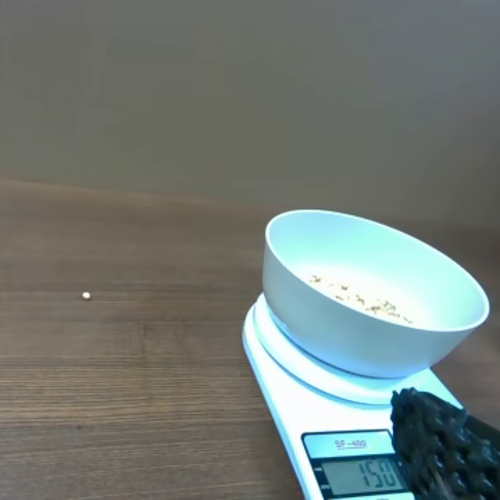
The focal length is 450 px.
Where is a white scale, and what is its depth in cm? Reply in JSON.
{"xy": [328, 403], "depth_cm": 31.3}
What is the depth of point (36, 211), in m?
0.518
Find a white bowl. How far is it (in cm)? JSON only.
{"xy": [335, 245], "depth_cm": 42.0}
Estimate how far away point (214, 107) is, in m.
0.589
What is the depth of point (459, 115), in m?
0.670
